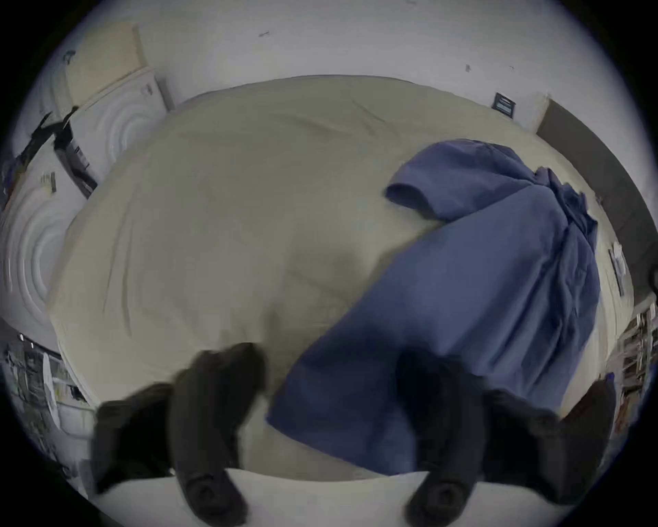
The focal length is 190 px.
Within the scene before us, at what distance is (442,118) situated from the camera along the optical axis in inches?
11.14

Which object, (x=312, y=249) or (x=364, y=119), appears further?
(x=364, y=119)

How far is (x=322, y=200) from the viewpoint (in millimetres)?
156

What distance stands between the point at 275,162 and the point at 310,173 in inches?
1.88

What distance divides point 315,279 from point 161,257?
15.0cm

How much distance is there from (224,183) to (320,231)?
4.83 inches

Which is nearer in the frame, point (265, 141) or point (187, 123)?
point (265, 141)

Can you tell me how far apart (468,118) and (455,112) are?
0.036m

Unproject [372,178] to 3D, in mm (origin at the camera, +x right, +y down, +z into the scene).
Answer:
(41, -81, 168)

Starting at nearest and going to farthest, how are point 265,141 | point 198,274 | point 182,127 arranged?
point 198,274 < point 265,141 < point 182,127

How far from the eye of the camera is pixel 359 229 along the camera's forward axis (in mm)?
141

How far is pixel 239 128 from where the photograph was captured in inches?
9.66

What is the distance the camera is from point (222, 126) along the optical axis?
0.263m

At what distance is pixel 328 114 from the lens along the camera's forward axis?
25.2 cm

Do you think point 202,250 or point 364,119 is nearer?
point 202,250

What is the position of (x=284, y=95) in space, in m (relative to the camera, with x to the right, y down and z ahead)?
(-0.106, -0.404, 0.343)

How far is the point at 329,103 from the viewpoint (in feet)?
0.941

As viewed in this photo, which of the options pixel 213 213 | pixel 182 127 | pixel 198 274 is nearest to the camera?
pixel 198 274

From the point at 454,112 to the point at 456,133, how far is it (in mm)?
211

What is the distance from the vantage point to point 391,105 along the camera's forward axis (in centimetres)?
29.4

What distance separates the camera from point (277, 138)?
213 millimetres

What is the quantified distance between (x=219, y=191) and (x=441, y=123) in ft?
1.271

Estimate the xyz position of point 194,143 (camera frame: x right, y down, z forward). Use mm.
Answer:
(-234, -210, 242)
